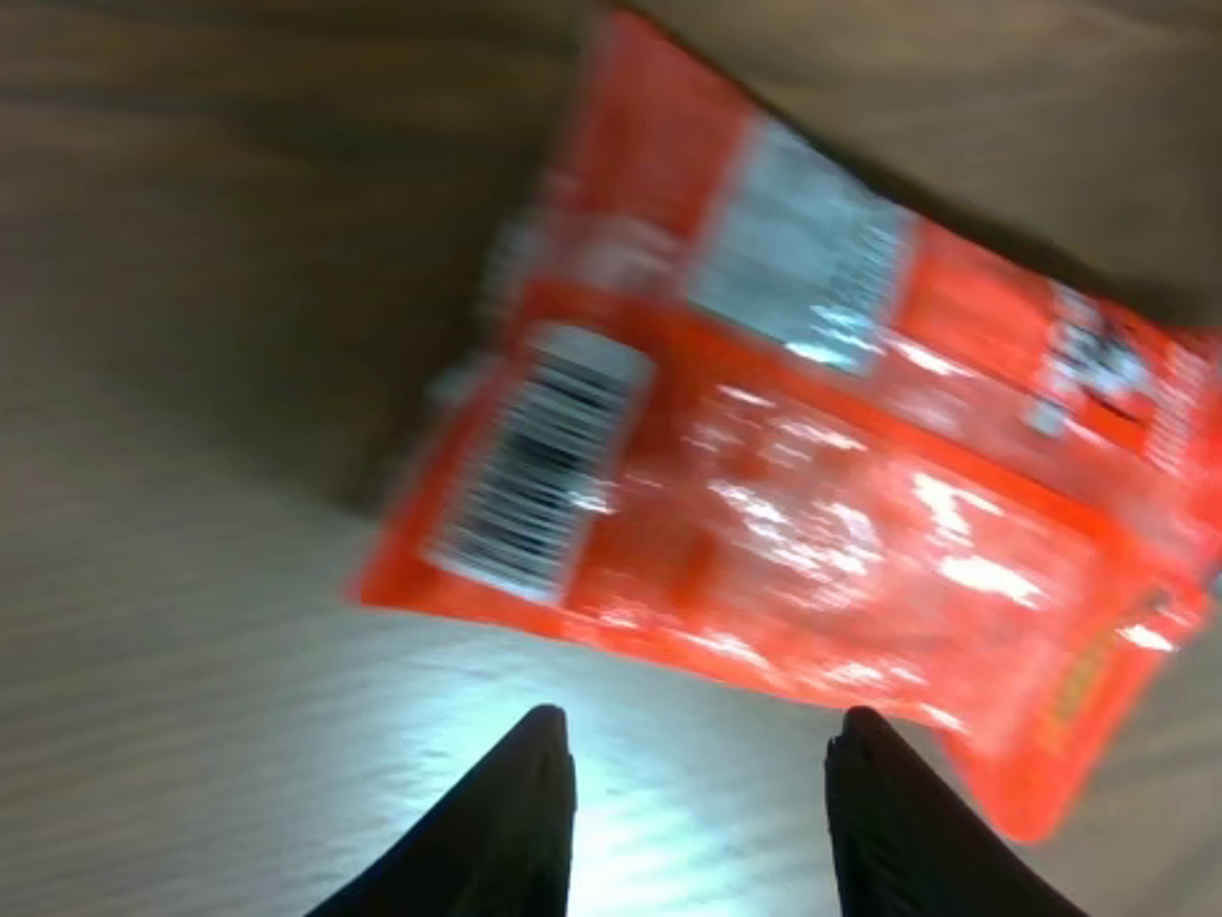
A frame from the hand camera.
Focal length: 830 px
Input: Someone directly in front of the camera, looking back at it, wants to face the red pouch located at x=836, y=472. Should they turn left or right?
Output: left
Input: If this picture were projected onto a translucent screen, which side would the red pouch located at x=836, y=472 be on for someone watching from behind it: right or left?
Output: left
